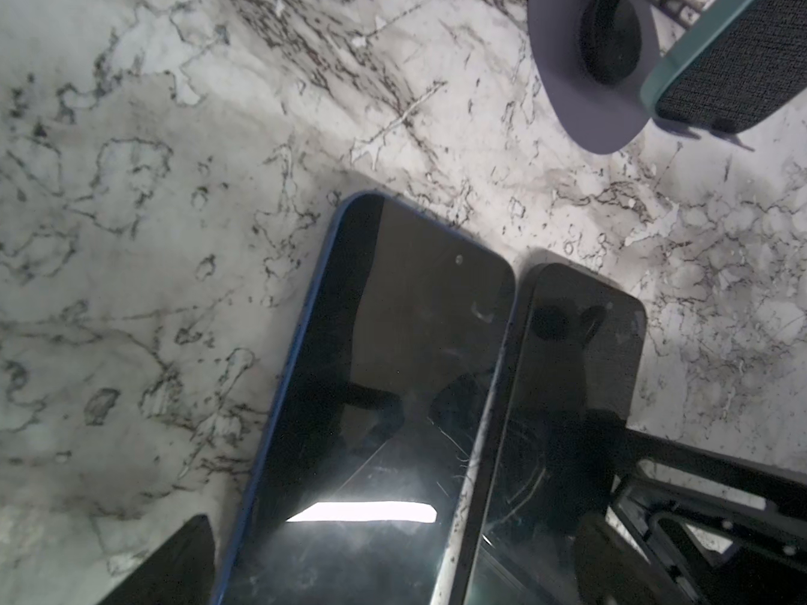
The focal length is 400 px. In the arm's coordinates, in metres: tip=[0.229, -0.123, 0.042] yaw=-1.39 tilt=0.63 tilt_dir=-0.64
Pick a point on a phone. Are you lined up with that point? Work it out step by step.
Phone: at (328, 574)
Spot straight below the gripper: (342, 489)
Error right in the image ~ -0.004 m
Error up in the image ~ -0.024 m
Image right, in the arm's axes = (cos(yaw), sin(yaw)) = (cos(-1.39), sin(-1.39)) = (0.180, -0.984)
Image up, in the arm's axes = (-sin(yaw), cos(yaw)) = (0.984, 0.180)
Move = error right * image right + error up * image up = -0.004 * (0.180, -0.984) + (-0.024) * (0.984, 0.180) = (-0.024, 0.000) m
Goal = tip + move = (0.229, -0.123) + (-0.024, 0.000) = (0.205, -0.123) m
Length of the move = sqrt((-0.024)**2 + 0.000**2) = 0.024 m
Lined up (within 0.02 m)? 0.024 >= 0.02, so no
